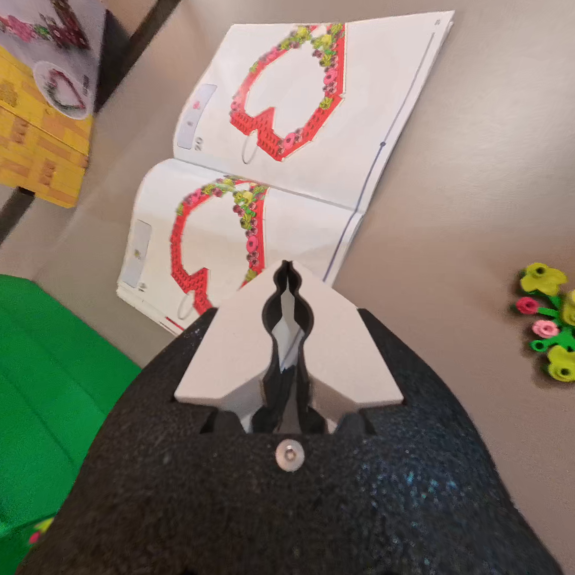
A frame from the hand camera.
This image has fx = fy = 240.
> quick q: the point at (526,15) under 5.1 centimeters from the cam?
Nope.
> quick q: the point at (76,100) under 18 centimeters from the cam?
Nope.
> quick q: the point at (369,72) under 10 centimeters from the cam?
Nope.
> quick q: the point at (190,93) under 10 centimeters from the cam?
Nope.
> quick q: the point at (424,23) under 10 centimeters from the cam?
Nope.
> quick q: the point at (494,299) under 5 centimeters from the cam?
Nope.
